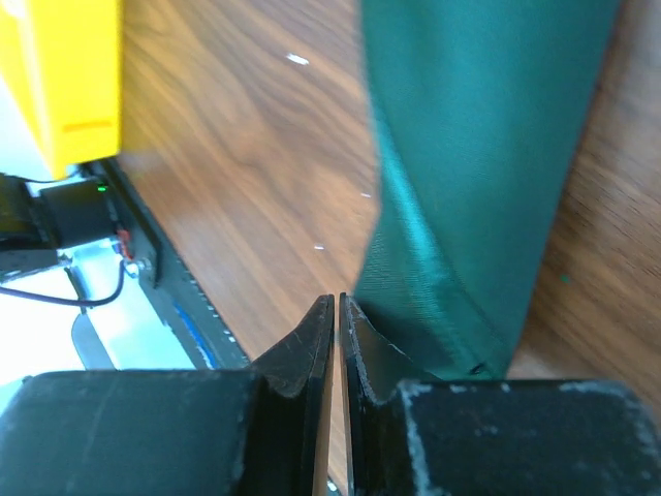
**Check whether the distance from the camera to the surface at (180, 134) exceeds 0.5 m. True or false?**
false

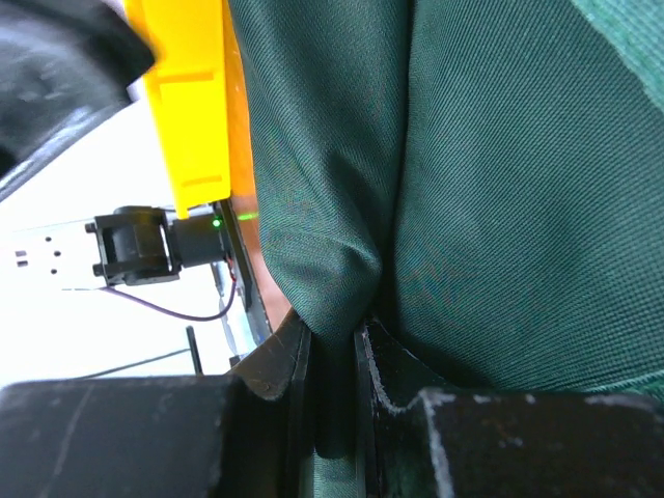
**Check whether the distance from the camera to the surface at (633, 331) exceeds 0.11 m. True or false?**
false

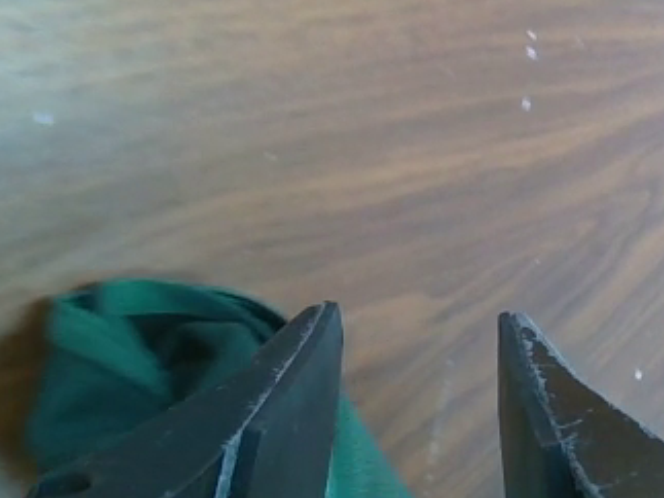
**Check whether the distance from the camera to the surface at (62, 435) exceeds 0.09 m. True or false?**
true

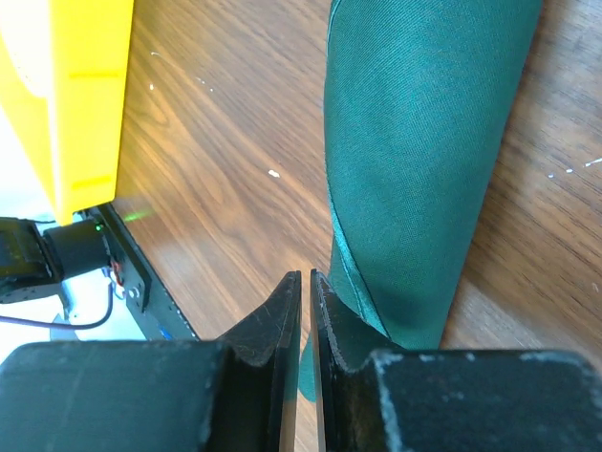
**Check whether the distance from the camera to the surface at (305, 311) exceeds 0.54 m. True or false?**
false

